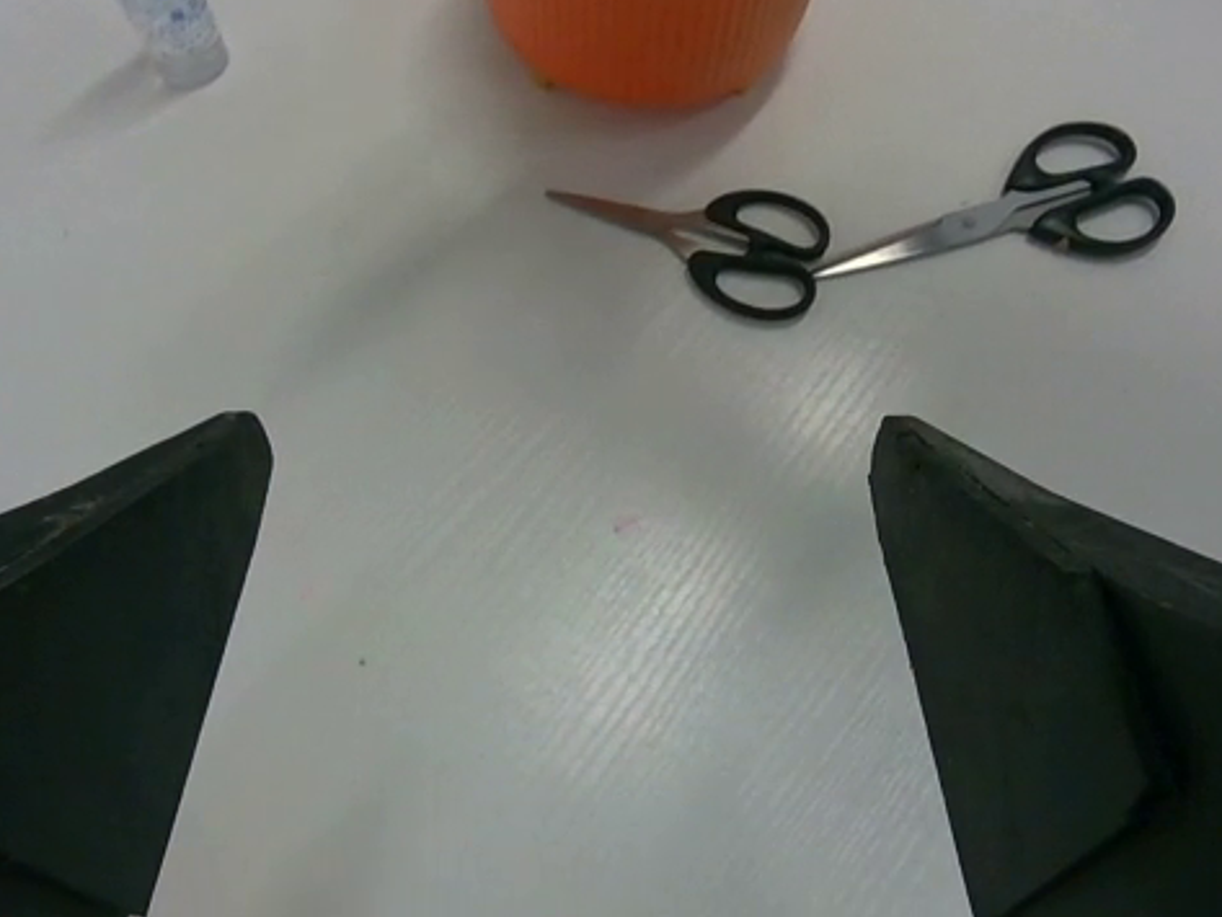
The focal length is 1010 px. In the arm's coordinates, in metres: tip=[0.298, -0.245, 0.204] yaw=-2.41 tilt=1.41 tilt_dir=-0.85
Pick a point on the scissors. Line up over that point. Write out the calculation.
Scissors: at (760, 257)
Where the gripper would land: (581, 693)
Offset right in the picture ≈ 0.071 m
Offset up in the picture ≈ 0.163 m
Picture right, in the arm's axes = (cos(yaw), sin(yaw)) = (cos(-2.41), sin(-2.41)) = (-0.744, -0.668)
Picture up, in the arm's axes = (-sin(yaw), cos(yaw)) = (0.668, -0.744)
Move = offset right × picture right + offset up × picture up = 0.071 × (-0.744, -0.668) + 0.163 × (0.668, -0.744) = (0.056, -0.169) m
Goal = tip + move = (0.298, -0.245) + (0.056, -0.169) = (0.354, -0.414) m
Distance to move = √(0.056² + (-0.169)²) = 0.178 m
Lined up to begin with (within 0.02 m)? 0.178 ≥ 0.02, so no
